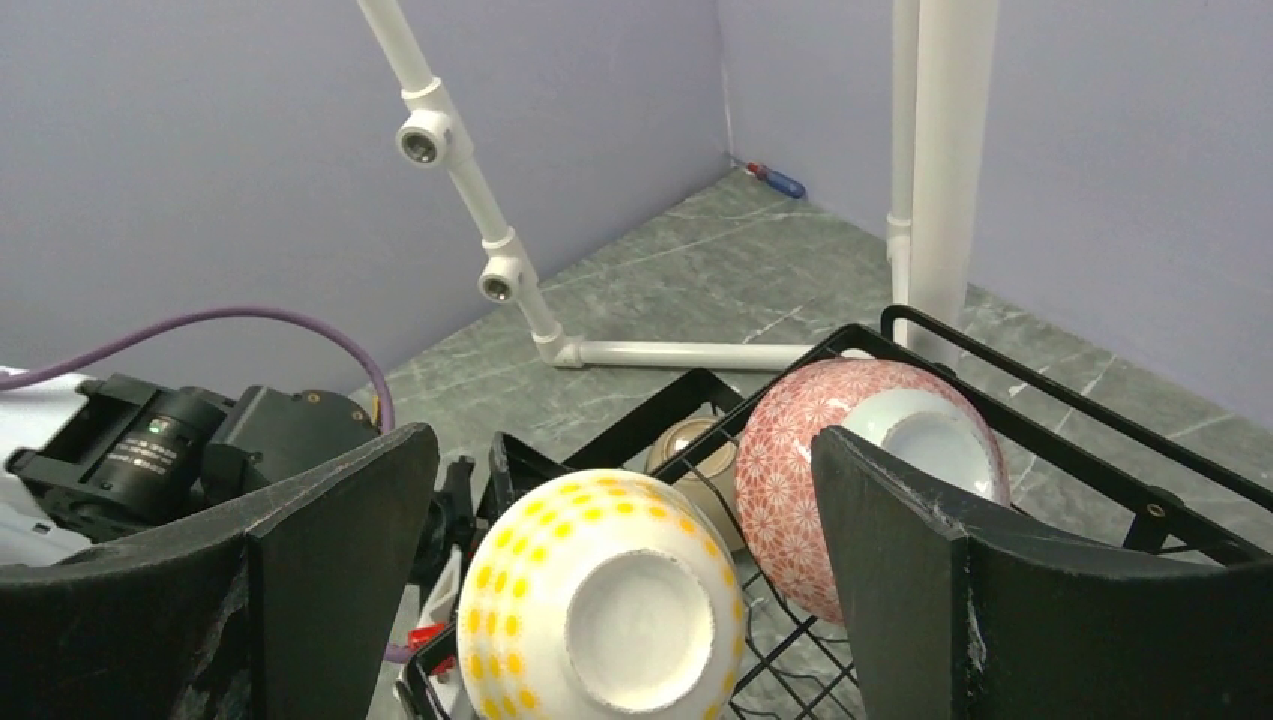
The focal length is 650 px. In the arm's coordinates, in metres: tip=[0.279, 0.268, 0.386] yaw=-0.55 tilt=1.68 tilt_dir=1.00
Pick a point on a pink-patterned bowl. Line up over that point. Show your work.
Pink-patterned bowl: pixel (890, 401)
Spot straight below the gripper: (703, 639)
Offset right in the picture ≈ 0.079 m
Offset up in the picture ≈ 0.070 m
Picture right, in the arm's axes = (cos(yaw), sin(yaw)) = (cos(-0.55), sin(-0.55)) = (0.853, -0.523)
Picture up, in the arm's axes = (-sin(yaw), cos(yaw)) = (0.523, 0.853)
Move = offset right * picture right + offset up * picture up = 0.079 * (0.853, -0.523) + 0.070 * (0.523, 0.853) = (0.104, 0.018) m
New position = tip + move = (0.279, 0.268) + (0.104, 0.018) = (0.383, 0.286) m
Length of the move = sqrt(0.104^2 + 0.018^2) = 0.106 m
Lined up already (within 0.02 m)? 0.106 >= 0.02, so no
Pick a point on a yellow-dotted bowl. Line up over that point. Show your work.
Yellow-dotted bowl: pixel (598, 636)
Spot straight below the gripper: (703, 639)
Offset right in the picture ≈ -0.033 m
Offset up in the picture ≈ -0.003 m
Picture right, in the arm's axes = (cos(yaw), sin(yaw)) = (cos(-0.55), sin(-0.55)) = (0.853, -0.523)
Picture up, in the arm's axes = (-sin(yaw), cos(yaw)) = (0.523, 0.853)
Move = offset right * picture right + offset up * picture up = -0.033 * (0.853, -0.523) + (-0.003) * (0.523, 0.853) = (-0.030, 0.015) m
New position = tip + move = (0.279, 0.268) + (-0.030, 0.015) = (0.249, 0.283) m
Length of the move = sqrt((-0.030)^2 + 0.015^2) = 0.034 m
Lined up already (within 0.02 m)? 0.034 >= 0.02, so no
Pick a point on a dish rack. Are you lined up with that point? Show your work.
Dish rack: pixel (797, 675)
Spot straight below the gripper: (703, 639)
Offset right in the picture ≈ 0.027 m
Offset up in the picture ≈ 0.076 m (measured parallel to the ground, though from here the point appears below the landing spot)
Picture right, in the arm's axes = (cos(yaw), sin(yaw)) = (cos(-0.55), sin(-0.55)) = (0.853, -0.523)
Picture up, in the arm's axes = (-sin(yaw), cos(yaw)) = (0.523, 0.853)
Move = offset right * picture right + offset up * picture up = 0.027 * (0.853, -0.523) + 0.076 * (0.523, 0.853) = (0.063, 0.051) m
New position = tip + move = (0.279, 0.268) + (0.063, 0.051) = (0.342, 0.319) m
Length of the move = sqrt(0.063^2 + 0.051^2) = 0.081 m
Lined up (within 0.02 m)? 0.081 >= 0.02, so no
